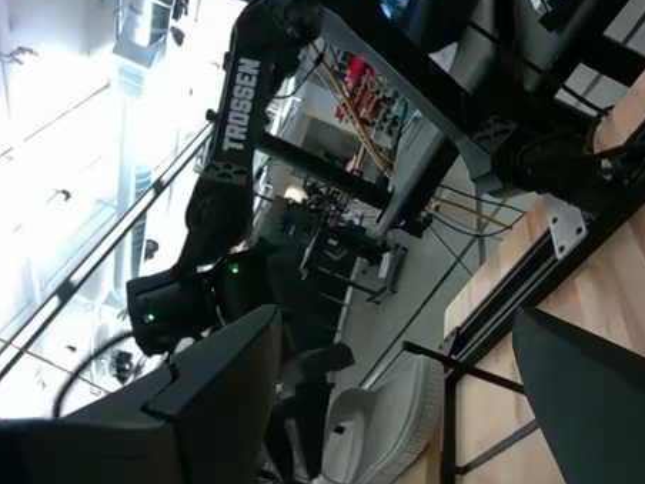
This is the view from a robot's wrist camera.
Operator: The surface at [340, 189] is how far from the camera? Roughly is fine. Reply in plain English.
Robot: 1054 mm or so.
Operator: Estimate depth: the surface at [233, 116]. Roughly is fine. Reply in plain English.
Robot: Around 450 mm.
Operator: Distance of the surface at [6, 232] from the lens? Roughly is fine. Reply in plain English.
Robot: Looks like 3594 mm.
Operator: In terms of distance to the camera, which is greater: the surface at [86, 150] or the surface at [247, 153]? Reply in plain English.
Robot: The surface at [86, 150] sits farther back.
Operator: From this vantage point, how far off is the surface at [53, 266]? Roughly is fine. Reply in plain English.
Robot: Around 4300 mm.
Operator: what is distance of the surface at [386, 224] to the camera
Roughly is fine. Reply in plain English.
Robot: Its depth is about 998 mm.
